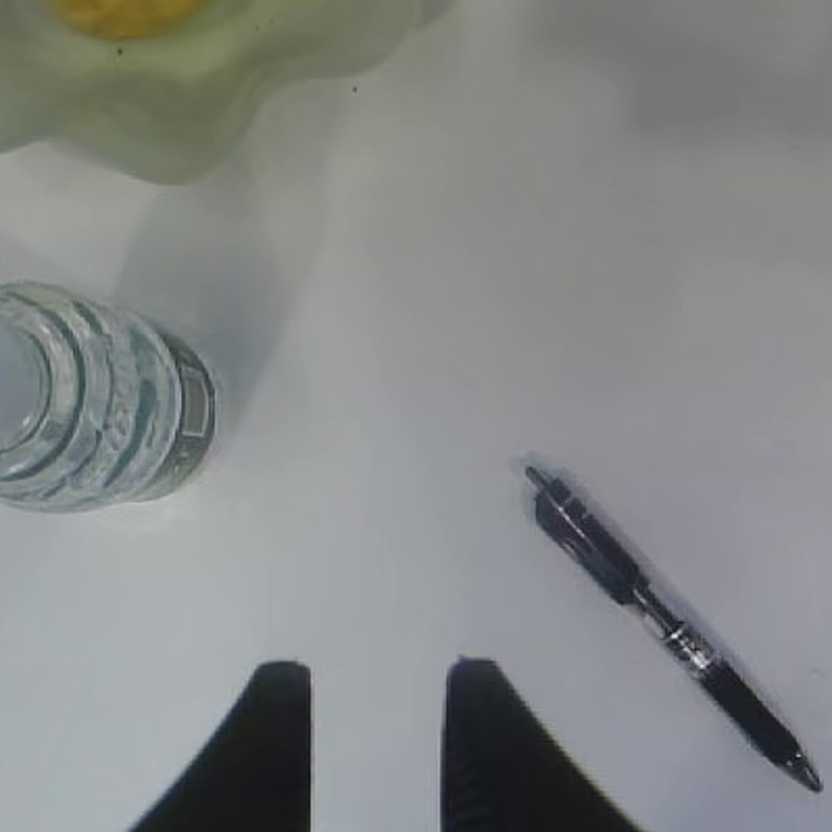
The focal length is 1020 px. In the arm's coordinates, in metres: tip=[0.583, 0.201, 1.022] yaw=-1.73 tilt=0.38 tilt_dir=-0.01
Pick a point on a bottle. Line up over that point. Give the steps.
Bottle: at (88, 407)
Going straight down, the gripper lands at: (405, 557)
Gap right in the image: about -0.070 m
Gap up in the image: about 0.044 m
Image right, in the arm's axes = (cos(yaw), sin(yaw)) = (cos(-1.73), sin(-1.73)) = (-0.159, -0.987)
Image up, in the arm's axes = (-sin(yaw), cos(yaw)) = (0.987, -0.159)
Move = gap right * image right + gap up * image up = -0.070 * (-0.159, -0.987) + 0.044 * (0.987, -0.159) = (0.055, 0.062) m
Target = tip + move = (0.583, 0.201) + (0.055, 0.062) = (0.638, 0.263) m
Distance to move = sqrt(0.055^2 + 0.062^2) = 0.083 m
Lined up before the move (within 0.02 m)? 0.083 >= 0.02, so no
